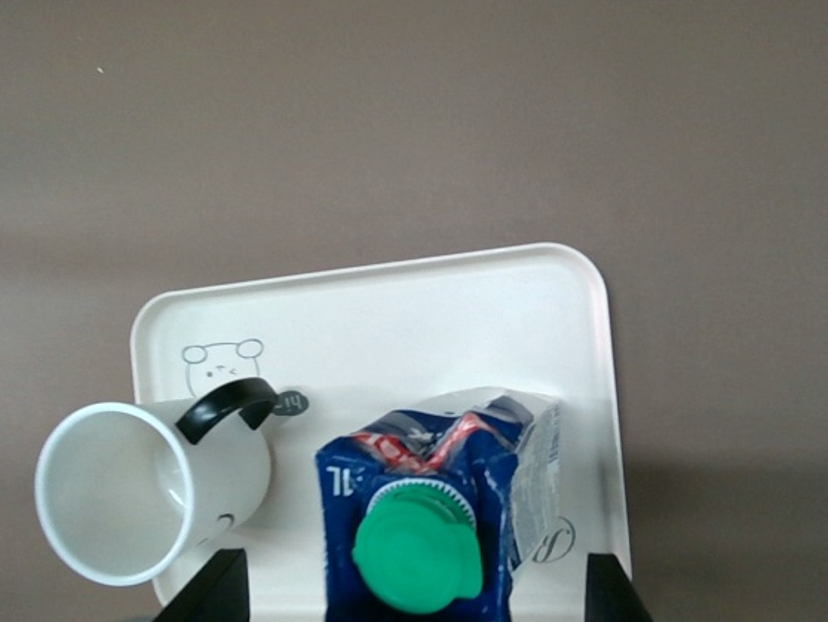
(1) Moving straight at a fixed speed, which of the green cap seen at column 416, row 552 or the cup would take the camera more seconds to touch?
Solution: the cup
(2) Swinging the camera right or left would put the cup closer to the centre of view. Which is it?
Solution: left
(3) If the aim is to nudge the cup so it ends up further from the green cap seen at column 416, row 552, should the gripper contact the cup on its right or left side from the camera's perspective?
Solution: right
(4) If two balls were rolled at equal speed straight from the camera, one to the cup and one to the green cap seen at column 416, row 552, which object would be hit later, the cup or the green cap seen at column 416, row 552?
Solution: the cup
